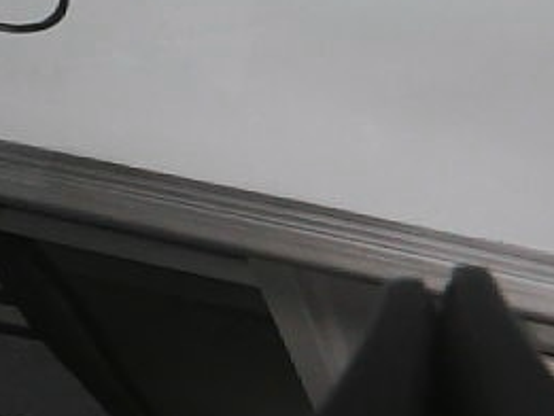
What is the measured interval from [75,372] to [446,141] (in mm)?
386

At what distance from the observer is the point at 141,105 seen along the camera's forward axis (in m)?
0.339

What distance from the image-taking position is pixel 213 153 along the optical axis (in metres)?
0.335

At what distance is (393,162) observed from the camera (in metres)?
0.311

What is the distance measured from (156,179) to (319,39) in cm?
7.5

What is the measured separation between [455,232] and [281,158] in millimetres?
59

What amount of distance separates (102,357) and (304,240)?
1.091 feet

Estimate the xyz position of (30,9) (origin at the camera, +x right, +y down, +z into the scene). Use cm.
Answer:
(-7.8, -6.4, 34.3)

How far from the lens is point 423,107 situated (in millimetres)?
301

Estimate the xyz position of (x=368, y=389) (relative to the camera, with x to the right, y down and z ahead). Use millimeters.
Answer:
(8, 15, 91)

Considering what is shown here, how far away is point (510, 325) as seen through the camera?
10.0 centimetres

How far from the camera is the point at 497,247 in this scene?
307 mm

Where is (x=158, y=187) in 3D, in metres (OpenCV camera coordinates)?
(-0.037, -0.007, 0.346)

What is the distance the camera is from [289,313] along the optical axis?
466 millimetres

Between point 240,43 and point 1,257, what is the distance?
250mm

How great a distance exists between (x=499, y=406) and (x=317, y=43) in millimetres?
230

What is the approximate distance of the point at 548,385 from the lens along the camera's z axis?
0.292 feet

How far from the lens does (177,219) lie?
1.126 ft
